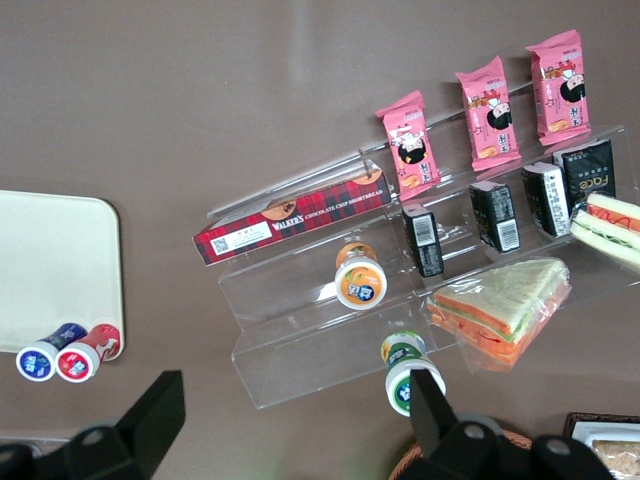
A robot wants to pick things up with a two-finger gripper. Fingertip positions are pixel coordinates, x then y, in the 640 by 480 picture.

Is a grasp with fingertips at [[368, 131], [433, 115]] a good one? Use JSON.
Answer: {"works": true}

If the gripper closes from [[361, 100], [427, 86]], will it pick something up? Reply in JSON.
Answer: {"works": false, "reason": "slips"}

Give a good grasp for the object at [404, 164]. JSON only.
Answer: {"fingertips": [[374, 132], [431, 137]]}

